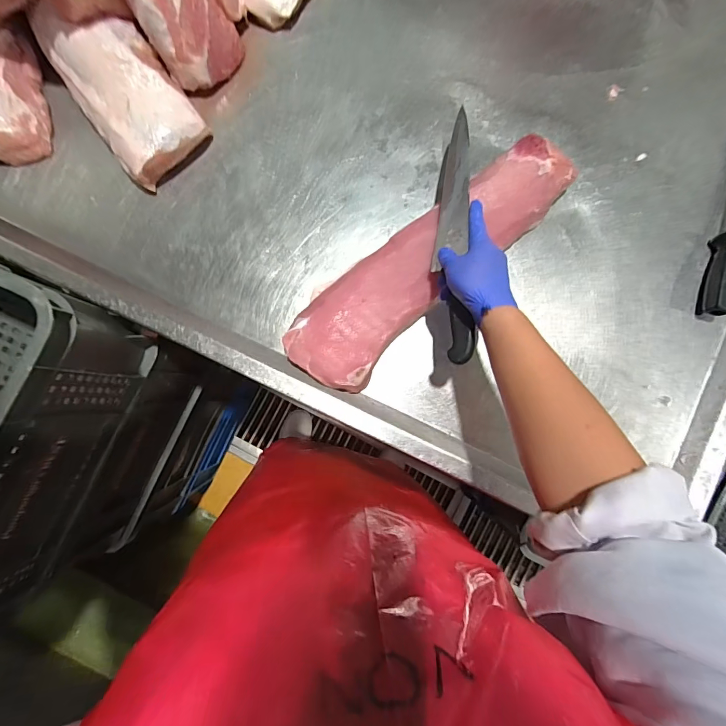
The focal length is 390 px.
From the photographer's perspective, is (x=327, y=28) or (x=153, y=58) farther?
(x=327, y=28)

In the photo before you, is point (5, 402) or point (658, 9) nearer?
point (5, 402)

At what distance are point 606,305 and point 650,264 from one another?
93 millimetres

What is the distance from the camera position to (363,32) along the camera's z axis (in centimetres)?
63.9

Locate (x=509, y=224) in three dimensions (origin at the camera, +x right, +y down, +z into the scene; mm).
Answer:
(209, -197, 559)

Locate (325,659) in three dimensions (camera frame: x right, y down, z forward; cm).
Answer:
(-2.3, 18.1, 23.9)

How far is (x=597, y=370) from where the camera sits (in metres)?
0.581

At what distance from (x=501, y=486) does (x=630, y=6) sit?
0.796 m

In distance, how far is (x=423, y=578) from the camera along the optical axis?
32.0 cm

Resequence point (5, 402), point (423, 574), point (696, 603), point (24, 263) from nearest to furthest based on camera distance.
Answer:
point (696, 603), point (423, 574), point (5, 402), point (24, 263)

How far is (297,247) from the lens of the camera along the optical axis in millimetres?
597

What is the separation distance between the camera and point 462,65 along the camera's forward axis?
0.624 m

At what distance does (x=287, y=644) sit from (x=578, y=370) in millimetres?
526

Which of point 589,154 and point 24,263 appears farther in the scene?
point 589,154

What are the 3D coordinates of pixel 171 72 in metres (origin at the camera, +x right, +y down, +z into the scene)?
(-0.289, -0.438, 0.593)

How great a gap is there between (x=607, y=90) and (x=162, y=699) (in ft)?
2.892

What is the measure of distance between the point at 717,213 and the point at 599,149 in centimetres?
20.0

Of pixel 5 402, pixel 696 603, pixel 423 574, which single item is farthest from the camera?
pixel 5 402

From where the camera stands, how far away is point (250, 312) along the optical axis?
583 mm

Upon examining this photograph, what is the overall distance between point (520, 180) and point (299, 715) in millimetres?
614

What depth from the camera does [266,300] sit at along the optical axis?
0.585m

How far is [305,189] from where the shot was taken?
61.1 cm

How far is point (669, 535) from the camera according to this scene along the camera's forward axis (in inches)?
11.18
